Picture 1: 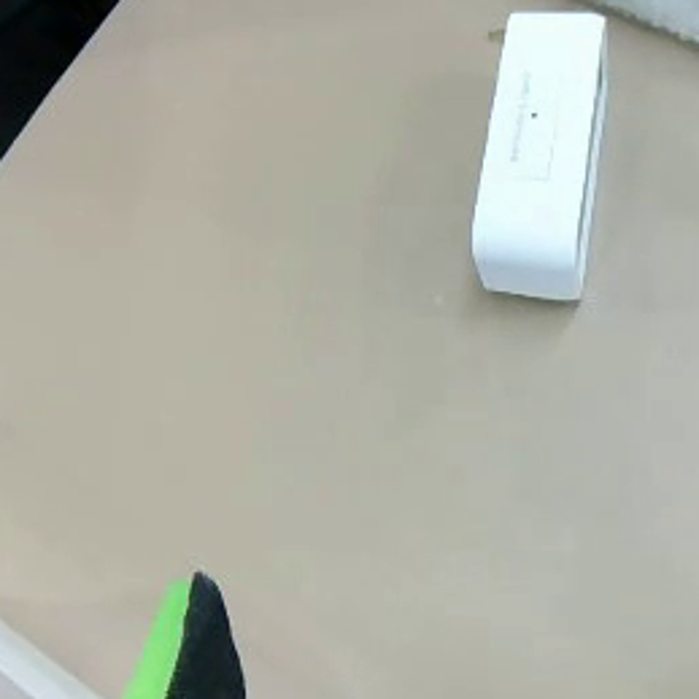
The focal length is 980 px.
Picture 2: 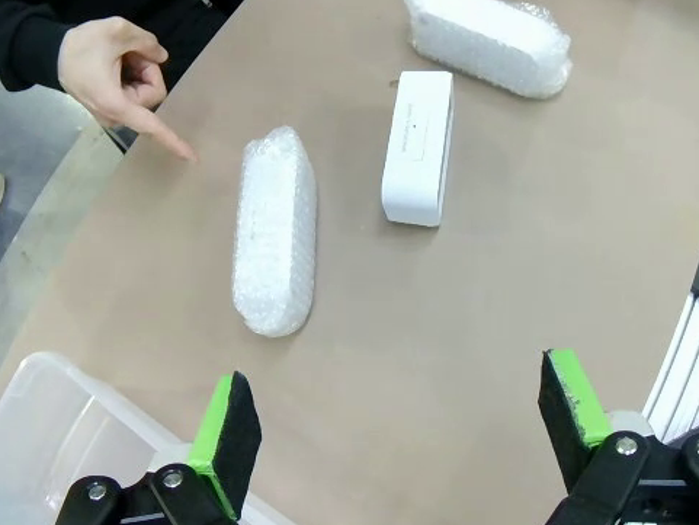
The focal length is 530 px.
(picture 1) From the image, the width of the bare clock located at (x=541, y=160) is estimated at 2.0 inches.
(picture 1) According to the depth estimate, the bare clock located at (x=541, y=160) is 17.2 inches from the camera.
